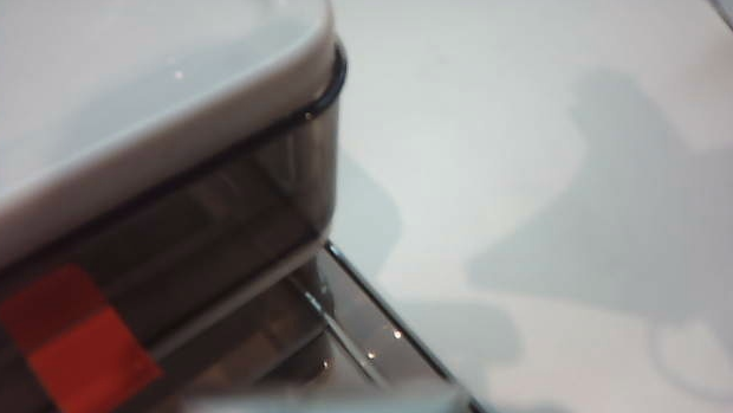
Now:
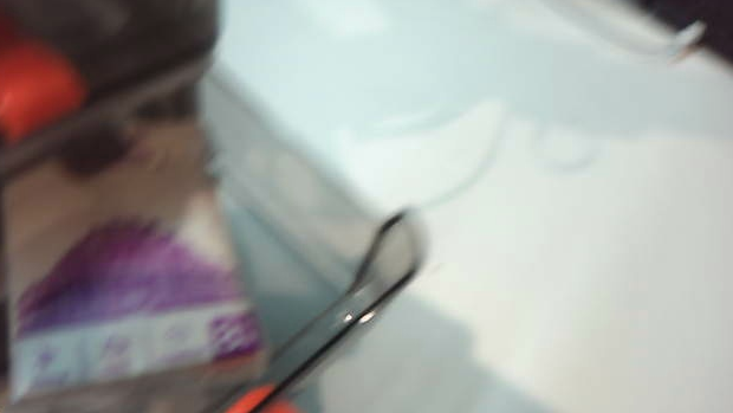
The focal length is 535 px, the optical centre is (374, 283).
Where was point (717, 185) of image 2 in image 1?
out of view
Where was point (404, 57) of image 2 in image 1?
[545, 159]
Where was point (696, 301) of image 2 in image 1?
out of view
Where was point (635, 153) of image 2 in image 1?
out of view
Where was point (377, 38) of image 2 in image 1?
[516, 137]
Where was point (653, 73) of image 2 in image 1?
out of view
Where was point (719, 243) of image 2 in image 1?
out of view
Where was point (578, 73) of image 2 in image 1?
out of view
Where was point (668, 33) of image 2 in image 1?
out of view
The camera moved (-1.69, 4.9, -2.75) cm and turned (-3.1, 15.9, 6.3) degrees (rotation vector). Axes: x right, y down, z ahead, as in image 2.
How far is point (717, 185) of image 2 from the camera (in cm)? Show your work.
In image 1: out of view, so can't triangulate
Depth by eye: about 34.5 cm
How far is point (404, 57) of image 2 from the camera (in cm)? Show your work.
In image 1: (545, 159)
Lens distortion: small
With the camera's turn undone = (545, 159) rotated by (3.1, -15.9, -6.3) degrees = (377, 125)
Shift in y = 125 - 57 = 68 px
Pixels from centre = 125 - 283 = -158 px
Depth = (focal length * move down - pixels from centre * move ahead) / shift = (535 * 4.9 - (-158) * (-2.75)) / 68 = (2621.5 - 434.5) / 68 = 2187 / 68 = 32.2 cm
